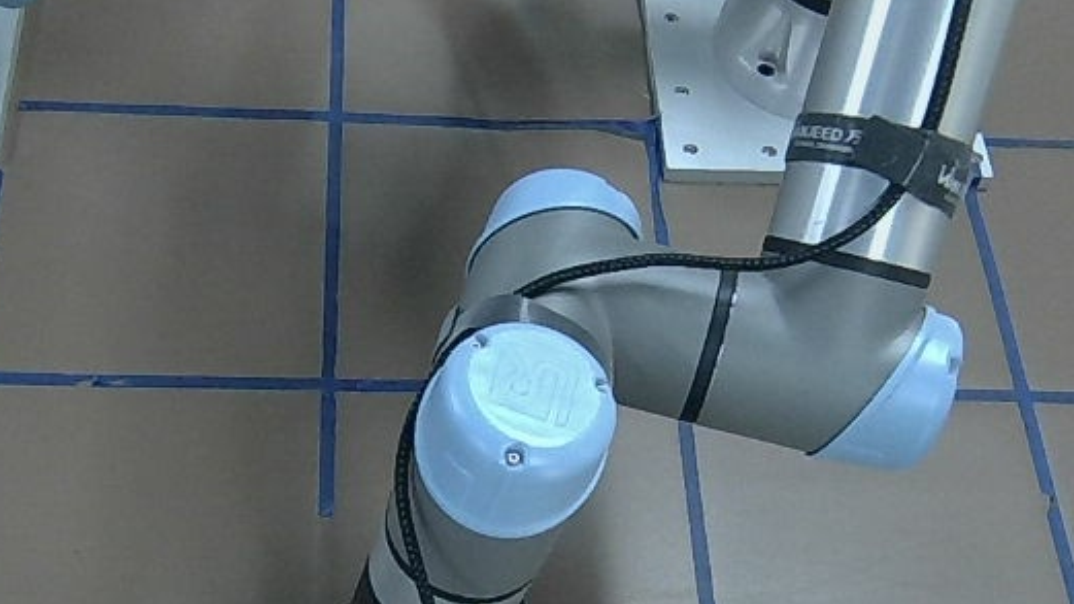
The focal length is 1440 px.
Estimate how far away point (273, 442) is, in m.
0.95
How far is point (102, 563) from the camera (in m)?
0.90
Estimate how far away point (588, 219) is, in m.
0.65
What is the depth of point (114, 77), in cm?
110.2
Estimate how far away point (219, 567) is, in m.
0.90
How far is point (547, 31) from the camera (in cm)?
114.2
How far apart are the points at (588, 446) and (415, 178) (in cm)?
56.3
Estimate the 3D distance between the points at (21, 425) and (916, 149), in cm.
59.5
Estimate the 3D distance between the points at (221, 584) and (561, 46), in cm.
53.5
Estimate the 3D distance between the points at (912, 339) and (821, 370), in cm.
4.1
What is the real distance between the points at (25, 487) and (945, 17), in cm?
61.0
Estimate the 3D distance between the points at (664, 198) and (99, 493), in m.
0.47
